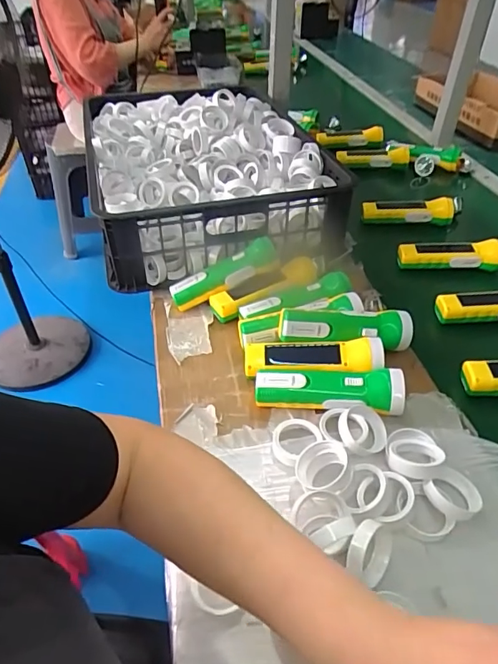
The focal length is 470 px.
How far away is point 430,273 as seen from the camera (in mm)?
799

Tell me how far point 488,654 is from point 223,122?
903 millimetres

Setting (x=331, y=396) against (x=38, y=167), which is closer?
(x=331, y=396)

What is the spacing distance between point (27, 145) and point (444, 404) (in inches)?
102.46

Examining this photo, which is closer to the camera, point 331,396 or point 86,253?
point 331,396

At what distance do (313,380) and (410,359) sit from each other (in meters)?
0.156

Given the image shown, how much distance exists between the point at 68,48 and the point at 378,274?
4.657 ft

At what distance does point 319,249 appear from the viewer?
2.642ft

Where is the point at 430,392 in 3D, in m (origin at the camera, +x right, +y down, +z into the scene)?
(0.220, 0.073, 0.571)

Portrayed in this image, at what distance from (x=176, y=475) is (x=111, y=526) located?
3.37 inches

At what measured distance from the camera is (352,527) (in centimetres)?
39.3

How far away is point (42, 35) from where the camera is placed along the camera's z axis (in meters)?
1.646

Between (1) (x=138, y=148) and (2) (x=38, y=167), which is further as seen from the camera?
(2) (x=38, y=167)

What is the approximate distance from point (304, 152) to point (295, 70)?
3.967ft

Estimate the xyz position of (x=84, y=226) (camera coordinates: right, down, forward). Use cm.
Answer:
(-77.0, -49.3, 220.1)

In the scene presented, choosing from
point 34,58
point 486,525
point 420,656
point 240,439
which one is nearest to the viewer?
point 420,656

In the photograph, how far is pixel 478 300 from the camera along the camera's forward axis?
0.675 metres

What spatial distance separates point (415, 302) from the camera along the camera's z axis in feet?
2.748

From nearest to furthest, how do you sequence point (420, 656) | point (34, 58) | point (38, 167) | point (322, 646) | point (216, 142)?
point (420, 656) < point (322, 646) < point (216, 142) < point (34, 58) < point (38, 167)

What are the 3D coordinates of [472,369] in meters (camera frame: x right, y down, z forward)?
(0.274, 0.046, 0.577)

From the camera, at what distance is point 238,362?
61.1 cm

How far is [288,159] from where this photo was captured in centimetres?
85.3

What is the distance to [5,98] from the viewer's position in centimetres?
127.5
